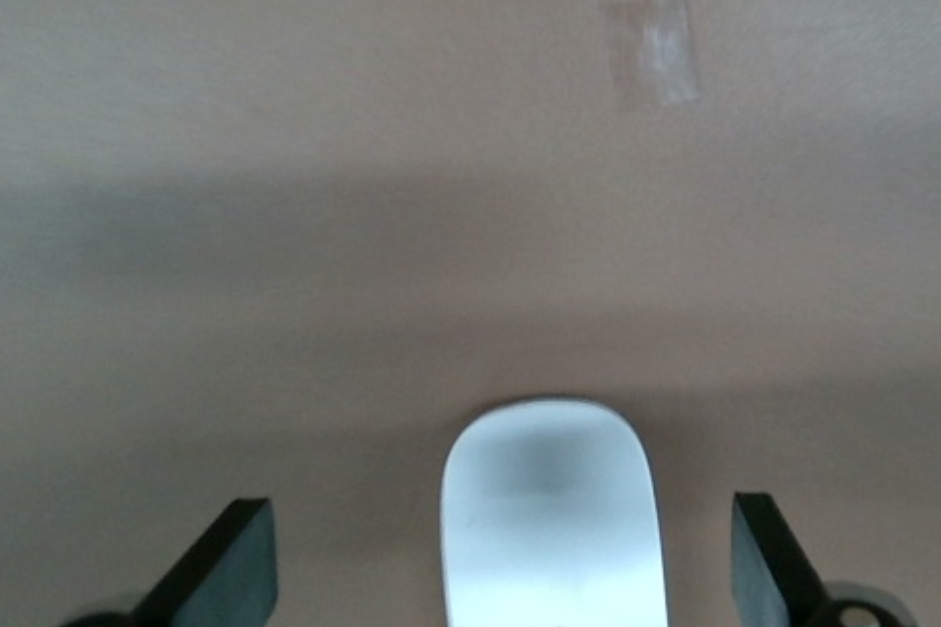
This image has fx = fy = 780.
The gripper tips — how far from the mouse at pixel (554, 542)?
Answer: Approximately 5.5 centimeters.
